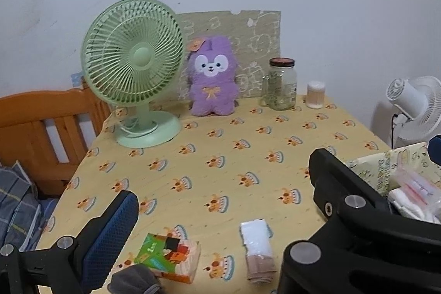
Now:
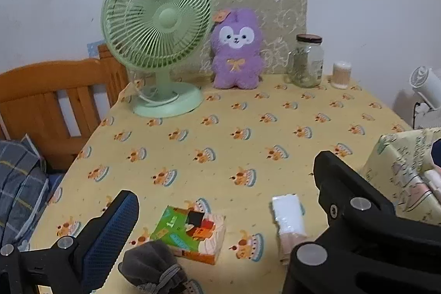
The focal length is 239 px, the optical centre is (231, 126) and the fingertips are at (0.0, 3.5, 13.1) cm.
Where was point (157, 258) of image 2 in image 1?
[140, 279]
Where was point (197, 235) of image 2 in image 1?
[173, 258]
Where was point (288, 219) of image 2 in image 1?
[255, 242]
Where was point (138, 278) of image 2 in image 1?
out of view
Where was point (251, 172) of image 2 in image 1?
[224, 199]
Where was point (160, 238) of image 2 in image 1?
[142, 262]
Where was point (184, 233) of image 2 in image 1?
[163, 257]
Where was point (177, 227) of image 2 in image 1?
[156, 252]
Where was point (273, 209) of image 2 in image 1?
[242, 234]
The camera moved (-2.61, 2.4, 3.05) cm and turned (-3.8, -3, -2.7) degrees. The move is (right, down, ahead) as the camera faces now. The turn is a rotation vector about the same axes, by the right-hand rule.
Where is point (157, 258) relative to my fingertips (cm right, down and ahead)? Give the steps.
Match in image 1: (140, 279)
Lens distortion: too large to triangulate
Estimated depth ≈ 18.5 cm
Right of the camera ≈ -6.7 cm
Down from the camera ≈ 12.0 cm
From the fingertips = (right, down, depth) - fingertips = (-6.7, 12.0, 18.5) - (0.0, 3.5, 13.1) = (-6.7, 8.5, 5.4) cm
Between the fingers? no
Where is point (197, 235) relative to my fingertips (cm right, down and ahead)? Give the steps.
Match in image 1: (173, 258)
Lens distortion: too large to triangulate
Estimated depth ≈ 22.5 cm
Right of the camera ≈ -3.5 cm
Down from the camera ≈ 11.2 cm
From the fingertips = (right, down, depth) - fingertips = (-3.5, 11.2, 22.5) - (0.0, 3.5, 13.1) = (-3.5, 7.7, 9.4) cm
Between the fingers? no
